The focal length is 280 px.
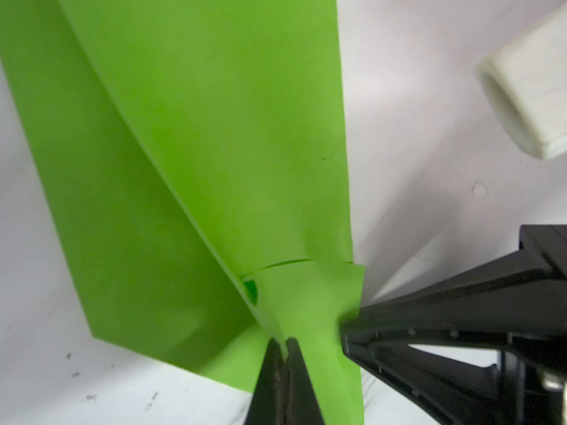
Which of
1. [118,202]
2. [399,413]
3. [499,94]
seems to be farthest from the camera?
[399,413]

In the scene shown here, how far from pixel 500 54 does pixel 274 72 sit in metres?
0.063

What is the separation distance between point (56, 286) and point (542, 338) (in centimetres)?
14.7

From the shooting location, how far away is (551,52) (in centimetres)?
6.1

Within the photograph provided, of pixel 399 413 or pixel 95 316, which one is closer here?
pixel 95 316

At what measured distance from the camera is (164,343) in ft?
0.358

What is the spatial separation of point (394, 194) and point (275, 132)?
60 mm

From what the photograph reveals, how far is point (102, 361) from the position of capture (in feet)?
0.343

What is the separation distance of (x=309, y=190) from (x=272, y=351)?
0.054 metres

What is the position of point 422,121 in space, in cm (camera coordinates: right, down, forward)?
(5.9, -3.7, 11.7)

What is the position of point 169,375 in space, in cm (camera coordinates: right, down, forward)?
(-4.5, 6.0, 11.4)

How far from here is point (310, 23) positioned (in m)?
0.093

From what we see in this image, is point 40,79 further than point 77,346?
No

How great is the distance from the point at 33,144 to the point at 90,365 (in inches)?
2.89

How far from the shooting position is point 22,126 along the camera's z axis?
0.080 meters

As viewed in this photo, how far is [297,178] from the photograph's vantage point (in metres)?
0.107

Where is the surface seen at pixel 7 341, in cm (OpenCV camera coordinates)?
(-9.0, 3.9, 9.3)

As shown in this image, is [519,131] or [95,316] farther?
[95,316]

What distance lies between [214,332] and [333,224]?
6.2cm

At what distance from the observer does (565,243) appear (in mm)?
107

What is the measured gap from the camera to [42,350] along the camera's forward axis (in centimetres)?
9.7

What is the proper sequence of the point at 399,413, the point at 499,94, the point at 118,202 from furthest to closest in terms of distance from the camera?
the point at 399,413
the point at 118,202
the point at 499,94

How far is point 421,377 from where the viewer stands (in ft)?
0.382
